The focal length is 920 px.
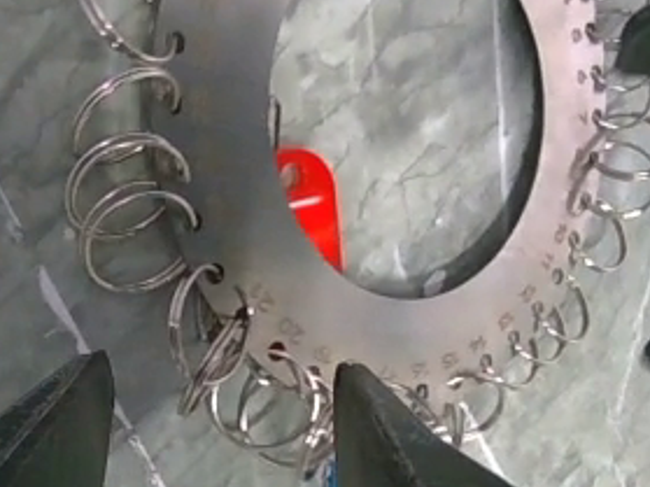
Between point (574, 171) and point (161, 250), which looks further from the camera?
point (574, 171)

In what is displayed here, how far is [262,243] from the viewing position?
0.617 feet

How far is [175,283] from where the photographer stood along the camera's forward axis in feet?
0.60

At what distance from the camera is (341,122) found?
205mm

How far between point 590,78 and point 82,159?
0.14 m

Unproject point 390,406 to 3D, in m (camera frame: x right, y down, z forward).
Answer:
(0.009, 0.022, 0.122)

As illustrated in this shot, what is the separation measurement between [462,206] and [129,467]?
0.343 ft

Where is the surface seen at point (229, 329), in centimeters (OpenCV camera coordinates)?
(-2.0, 1.8, 18.7)

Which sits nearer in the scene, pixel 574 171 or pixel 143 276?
pixel 143 276

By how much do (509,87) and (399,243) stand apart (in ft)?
0.17

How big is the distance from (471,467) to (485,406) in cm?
15.0

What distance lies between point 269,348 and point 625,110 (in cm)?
13.5

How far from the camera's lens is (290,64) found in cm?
19.6

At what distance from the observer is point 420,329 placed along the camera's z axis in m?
0.22

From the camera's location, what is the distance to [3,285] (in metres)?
0.16

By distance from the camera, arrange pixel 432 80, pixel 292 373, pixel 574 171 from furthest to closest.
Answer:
pixel 574 171
pixel 432 80
pixel 292 373

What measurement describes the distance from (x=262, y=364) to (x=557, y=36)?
118 millimetres

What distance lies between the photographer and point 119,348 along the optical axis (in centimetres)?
17.7

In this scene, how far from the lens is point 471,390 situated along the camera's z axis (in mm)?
232

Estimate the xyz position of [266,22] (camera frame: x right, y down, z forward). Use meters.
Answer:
(-0.012, -0.044, 0.185)

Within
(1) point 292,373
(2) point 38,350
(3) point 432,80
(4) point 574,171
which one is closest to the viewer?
(2) point 38,350

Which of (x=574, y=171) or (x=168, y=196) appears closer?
(x=168, y=196)

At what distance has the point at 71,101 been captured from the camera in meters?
0.17
